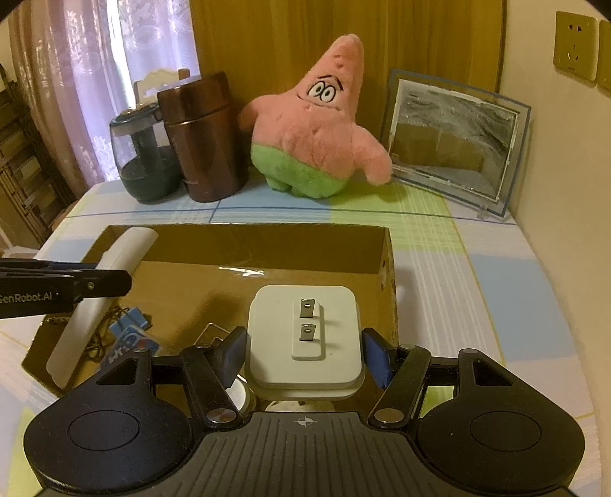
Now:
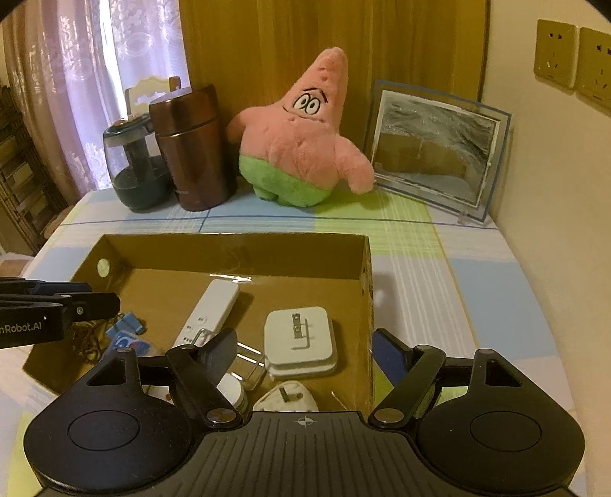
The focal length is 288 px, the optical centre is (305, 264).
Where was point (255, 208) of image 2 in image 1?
[267, 199]
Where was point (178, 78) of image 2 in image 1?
[187, 70]
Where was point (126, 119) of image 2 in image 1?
[134, 108]
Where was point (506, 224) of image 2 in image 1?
[525, 220]
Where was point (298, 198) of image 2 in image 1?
[313, 189]
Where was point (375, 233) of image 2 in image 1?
[394, 226]
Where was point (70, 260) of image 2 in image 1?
[74, 251]
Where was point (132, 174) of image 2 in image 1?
[140, 163]
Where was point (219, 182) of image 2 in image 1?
[230, 172]
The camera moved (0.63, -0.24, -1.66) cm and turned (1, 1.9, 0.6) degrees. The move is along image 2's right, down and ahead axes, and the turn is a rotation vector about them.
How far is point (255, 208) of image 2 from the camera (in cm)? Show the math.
Same point in image 1: (267, 199)
Lens distortion: small
Without the rotation = (267, 199) rotated by (-1, -1.9, -0.6) degrees = (257, 204)
Shift in y = 204 - 208 = -4 px, too small to triangulate
Depth by eye ≈ 43.2 cm
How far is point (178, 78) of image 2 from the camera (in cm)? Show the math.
Same point in image 1: (187, 70)
Lens distortion: too large to triangulate
Depth by eye ≈ 84.4 cm
